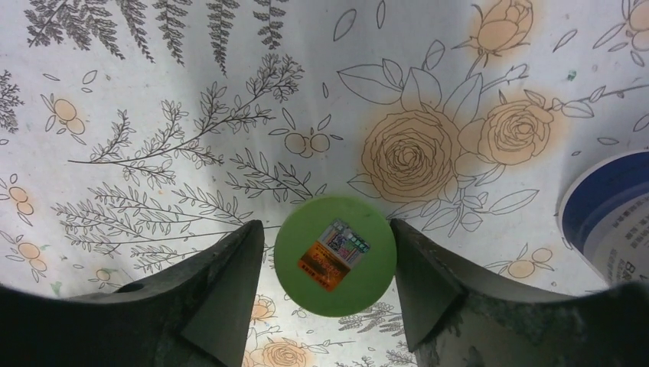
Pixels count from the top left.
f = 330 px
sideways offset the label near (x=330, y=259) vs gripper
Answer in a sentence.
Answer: Seen from the wrist camera, the label near (x=330, y=259) is offset from the fingertips by 2 millimeters right.
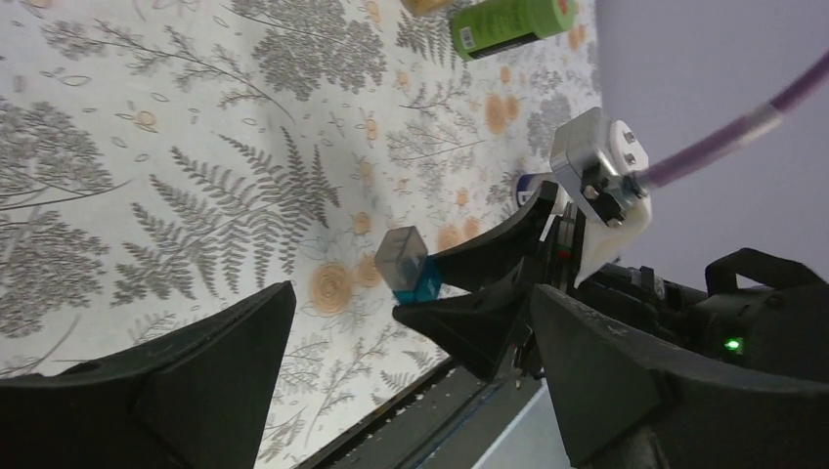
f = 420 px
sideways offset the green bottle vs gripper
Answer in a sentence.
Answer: Seen from the wrist camera, the green bottle is offset from the fingertips by 75 millimeters right.
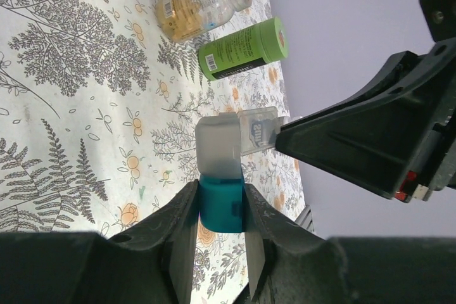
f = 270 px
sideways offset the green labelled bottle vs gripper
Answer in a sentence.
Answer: Seen from the wrist camera, the green labelled bottle is offset from the fingertips by 37 millimeters right.
